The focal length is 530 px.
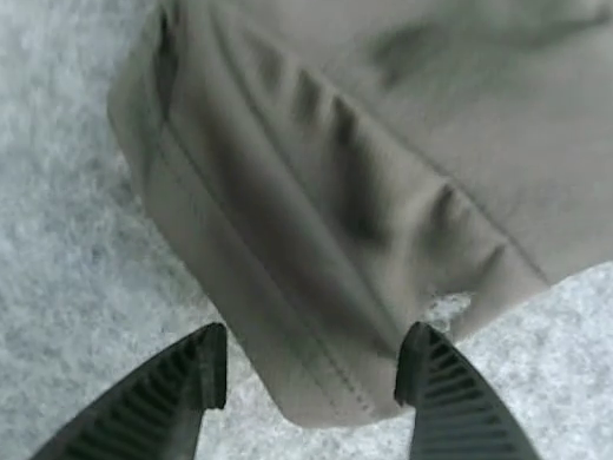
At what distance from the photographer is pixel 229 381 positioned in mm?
150

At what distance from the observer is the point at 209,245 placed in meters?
0.15

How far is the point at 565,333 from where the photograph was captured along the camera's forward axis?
0.17 meters

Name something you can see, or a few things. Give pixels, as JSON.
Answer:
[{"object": "bunched sleeve", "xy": [295, 227]}]

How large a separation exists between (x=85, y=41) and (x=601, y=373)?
7.24 inches

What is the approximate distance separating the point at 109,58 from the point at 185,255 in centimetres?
6.1

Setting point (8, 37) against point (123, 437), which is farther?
point (8, 37)

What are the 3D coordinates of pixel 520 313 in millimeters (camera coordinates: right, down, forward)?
(65, 25, 168)

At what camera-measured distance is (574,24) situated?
17.1 centimetres

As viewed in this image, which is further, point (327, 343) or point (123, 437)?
point (327, 343)

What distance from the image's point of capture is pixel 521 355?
0.550 feet

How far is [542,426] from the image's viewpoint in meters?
0.17

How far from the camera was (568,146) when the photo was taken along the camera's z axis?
0.17 metres

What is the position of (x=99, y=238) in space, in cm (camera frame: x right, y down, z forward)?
(-5.7, 0.2, 14.4)

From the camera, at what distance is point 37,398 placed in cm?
13.9

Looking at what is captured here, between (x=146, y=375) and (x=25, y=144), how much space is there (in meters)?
0.08

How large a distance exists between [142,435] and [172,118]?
0.09m

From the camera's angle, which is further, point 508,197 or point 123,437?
point 508,197
